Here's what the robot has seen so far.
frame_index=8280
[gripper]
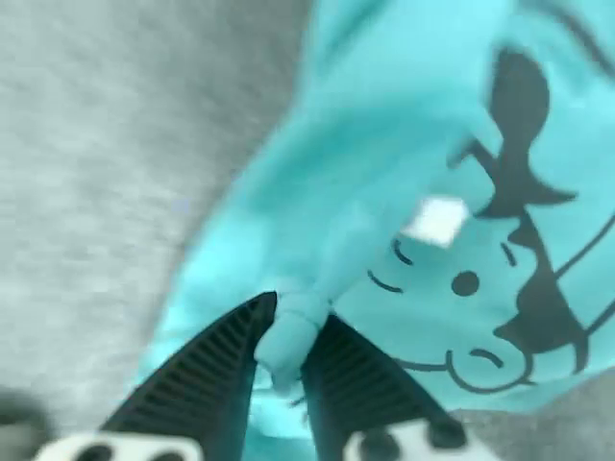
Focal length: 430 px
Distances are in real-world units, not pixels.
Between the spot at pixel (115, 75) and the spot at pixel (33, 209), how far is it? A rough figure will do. 0.07m
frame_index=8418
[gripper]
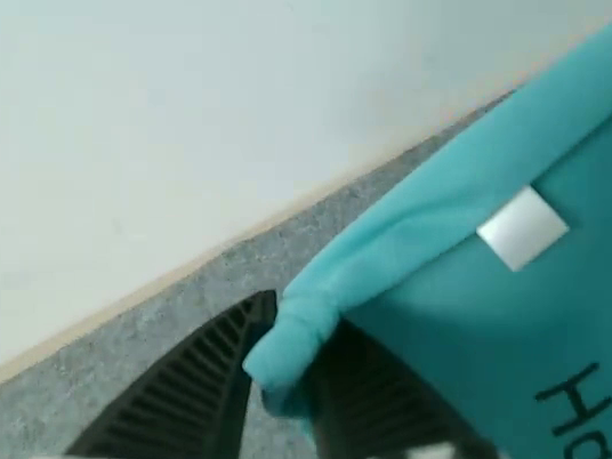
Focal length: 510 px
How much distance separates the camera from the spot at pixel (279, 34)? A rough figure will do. 0.24m
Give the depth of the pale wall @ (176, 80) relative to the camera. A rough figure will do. 0.25m
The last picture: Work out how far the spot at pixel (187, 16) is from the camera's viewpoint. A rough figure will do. 0.23m
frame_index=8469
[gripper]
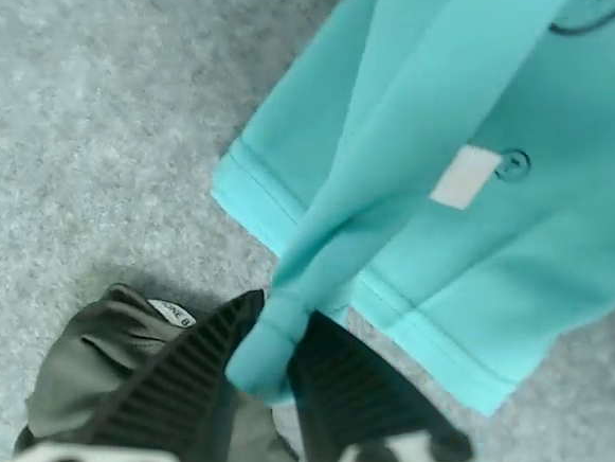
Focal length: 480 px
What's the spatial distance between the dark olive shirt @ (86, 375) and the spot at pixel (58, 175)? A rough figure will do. 0.09m
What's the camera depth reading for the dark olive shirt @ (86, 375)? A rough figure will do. 0.20m
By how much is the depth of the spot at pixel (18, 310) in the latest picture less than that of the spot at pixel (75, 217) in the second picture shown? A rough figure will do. 0.07m
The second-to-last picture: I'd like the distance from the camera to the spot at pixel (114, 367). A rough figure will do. 0.35m
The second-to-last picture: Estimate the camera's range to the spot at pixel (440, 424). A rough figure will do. 0.09m
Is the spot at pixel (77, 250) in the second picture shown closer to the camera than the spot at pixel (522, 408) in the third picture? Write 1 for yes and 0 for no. 0
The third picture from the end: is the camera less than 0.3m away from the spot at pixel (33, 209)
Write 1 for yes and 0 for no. 1
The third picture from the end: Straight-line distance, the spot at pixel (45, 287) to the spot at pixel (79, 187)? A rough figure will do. 0.05m
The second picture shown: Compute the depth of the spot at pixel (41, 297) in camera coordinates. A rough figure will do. 0.35m
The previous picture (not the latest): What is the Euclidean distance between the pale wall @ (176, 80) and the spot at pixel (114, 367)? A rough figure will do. 0.20m
